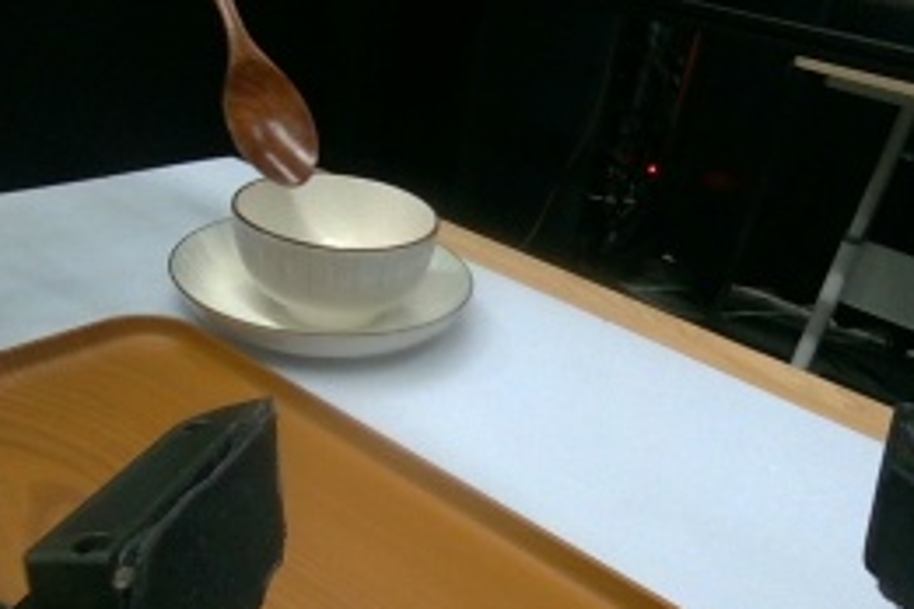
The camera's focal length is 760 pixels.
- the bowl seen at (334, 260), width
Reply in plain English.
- The bowl seen at (334, 260) has a width of 103 mm.
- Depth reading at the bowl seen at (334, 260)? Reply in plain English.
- The camera sees the bowl seen at (334, 260) at a depth of 390 mm.
